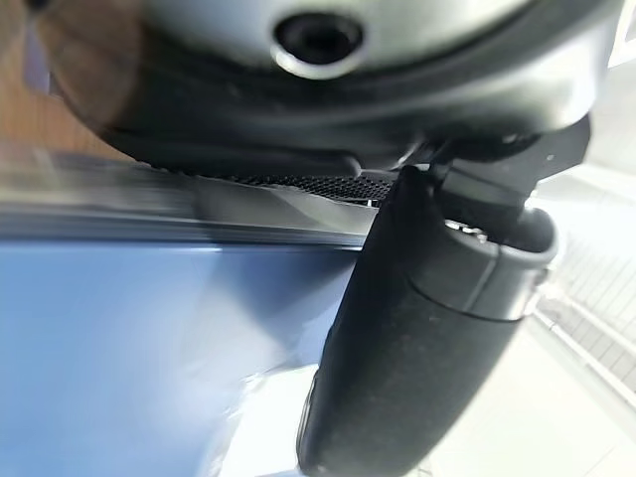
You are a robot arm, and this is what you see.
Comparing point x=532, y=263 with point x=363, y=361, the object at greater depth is point x=363, y=361.
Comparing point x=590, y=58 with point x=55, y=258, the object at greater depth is point x=55, y=258.
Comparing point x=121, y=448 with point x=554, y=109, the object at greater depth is point x=121, y=448.
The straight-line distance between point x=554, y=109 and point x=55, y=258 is 11.6 cm.
